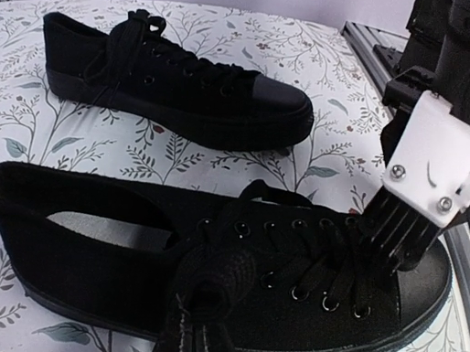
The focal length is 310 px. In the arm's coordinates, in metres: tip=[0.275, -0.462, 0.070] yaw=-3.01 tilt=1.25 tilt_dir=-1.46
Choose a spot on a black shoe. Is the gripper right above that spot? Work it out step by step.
Black shoe: pixel (129, 69)
Spot straight below the gripper: (186, 345)
Offset right in the picture ≈ -0.049 m
Offset up in the picture ≈ 0.180 m
Picture right, in the arm's axes = (cos(yaw), sin(yaw)) = (cos(-3.01), sin(-3.01)) = (-0.991, -0.131)
Picture up, in the arm's axes = (-sin(yaw), cos(yaw)) = (0.131, -0.991)
Move = offset right · picture right + offset up · picture up = -0.049 · (-0.991, -0.131) + 0.180 · (0.131, -0.991) = (0.072, -0.172) m
New position = tip + move = (0.275, -0.462) + (0.072, -0.172) = (0.347, -0.634) m
Distance to move = √(0.072² + (-0.172)²) = 0.186 m
Lined up (within 0.02 m)? 0.186 ≥ 0.02, so no
